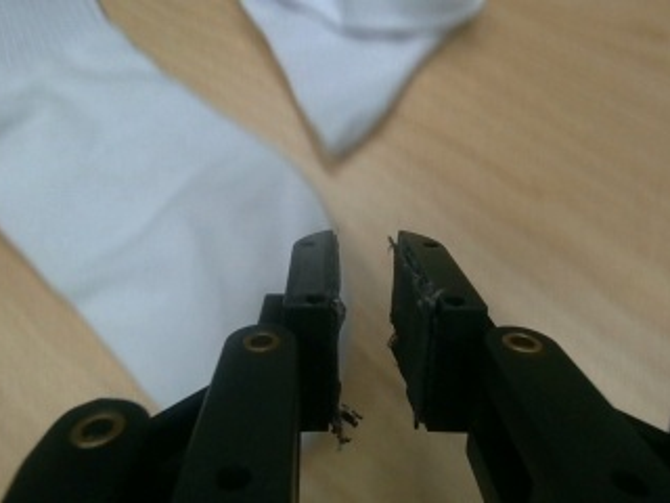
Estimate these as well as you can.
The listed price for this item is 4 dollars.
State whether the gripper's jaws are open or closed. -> Slightly open
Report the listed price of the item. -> The listed price is 4 dollars.
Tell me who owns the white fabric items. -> Can't tell from the photo
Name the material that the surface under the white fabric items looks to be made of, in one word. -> Wood
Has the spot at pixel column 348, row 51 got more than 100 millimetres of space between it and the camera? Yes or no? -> yes
